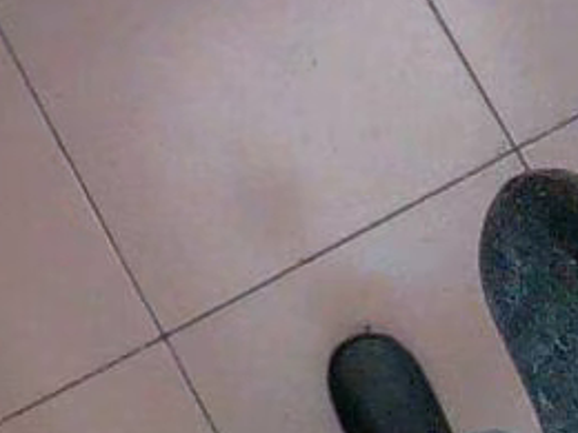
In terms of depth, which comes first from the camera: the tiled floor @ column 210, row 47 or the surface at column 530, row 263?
That's the surface at column 530, row 263.

